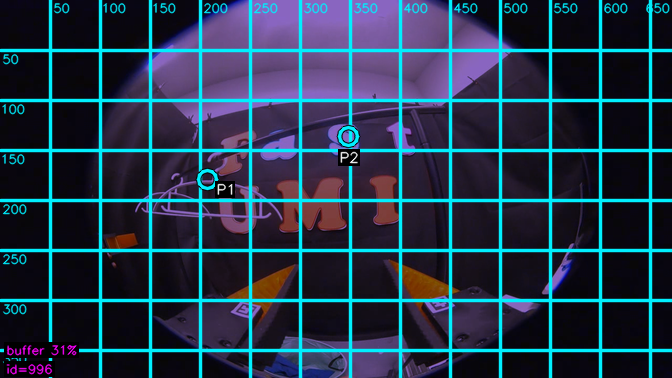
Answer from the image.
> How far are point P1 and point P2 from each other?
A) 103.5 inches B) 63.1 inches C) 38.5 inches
C
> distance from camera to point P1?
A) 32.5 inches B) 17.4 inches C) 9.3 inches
A
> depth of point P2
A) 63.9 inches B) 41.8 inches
B
